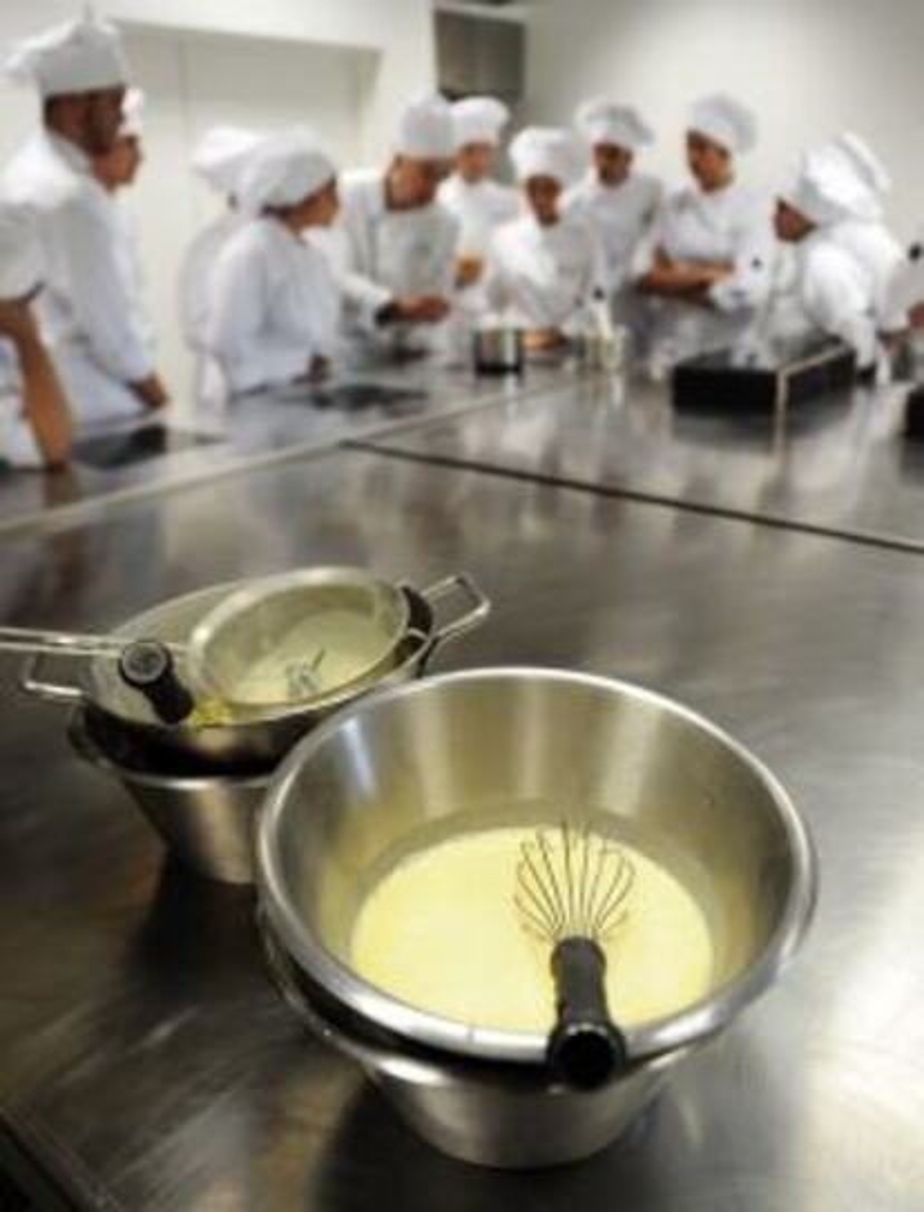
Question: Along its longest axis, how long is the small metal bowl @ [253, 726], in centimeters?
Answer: ~32.1 centimeters

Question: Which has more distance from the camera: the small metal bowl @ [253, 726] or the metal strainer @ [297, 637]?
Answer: the metal strainer

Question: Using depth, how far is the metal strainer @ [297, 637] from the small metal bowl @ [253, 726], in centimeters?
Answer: ~23.8 centimeters

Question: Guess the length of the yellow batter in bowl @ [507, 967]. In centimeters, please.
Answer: ~20.4 centimeters

